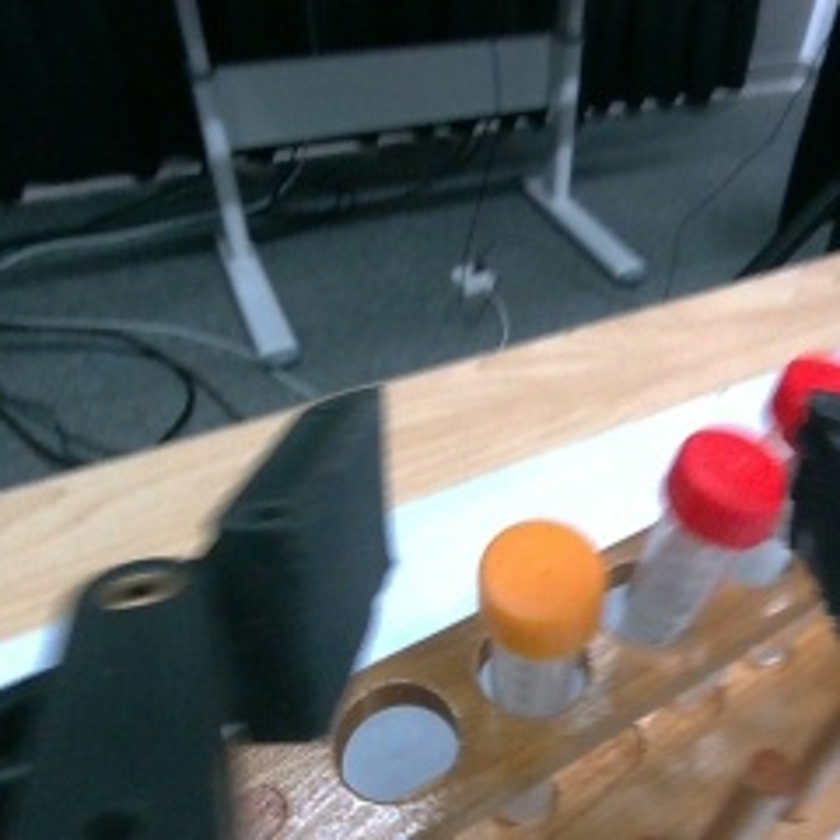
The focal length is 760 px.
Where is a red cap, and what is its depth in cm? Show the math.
Location: (726, 481)
Edge pixels: (702, 537), (750, 440)
Apparent size = √((750 - 702)² + (537 - 440)²) = 108 px
Physical size ≈ 2.0 cm
Depth = focal length · physical size / apparent size = 760 · 2.0 / 108 = 14.1 cm
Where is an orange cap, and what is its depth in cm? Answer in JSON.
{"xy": [544, 575], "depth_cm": 12.7}
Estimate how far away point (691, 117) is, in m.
2.370
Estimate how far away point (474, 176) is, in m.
1.971
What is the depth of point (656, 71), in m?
2.259
